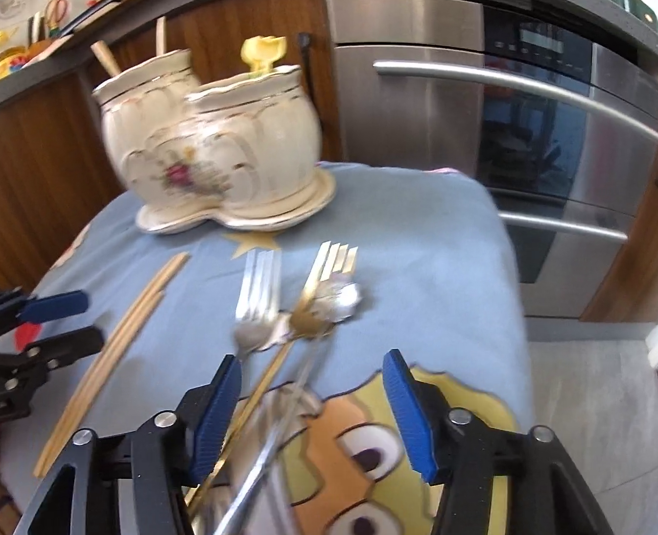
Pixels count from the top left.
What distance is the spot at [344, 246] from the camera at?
around 0.192 metres
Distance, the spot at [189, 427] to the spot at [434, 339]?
around 0.122 metres
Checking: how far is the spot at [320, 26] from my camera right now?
around 0.304 metres
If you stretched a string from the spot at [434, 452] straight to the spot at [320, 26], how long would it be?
around 0.440 metres
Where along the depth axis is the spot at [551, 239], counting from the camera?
around 0.446 metres
